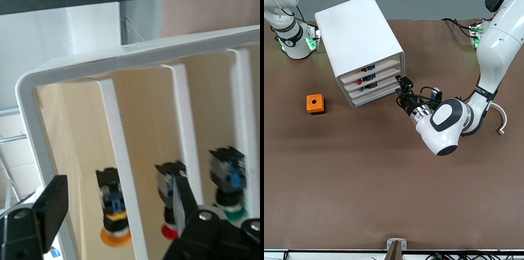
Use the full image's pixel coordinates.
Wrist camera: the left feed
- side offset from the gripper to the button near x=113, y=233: 1.5 cm to the left.
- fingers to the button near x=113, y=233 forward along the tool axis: 12.1 cm.
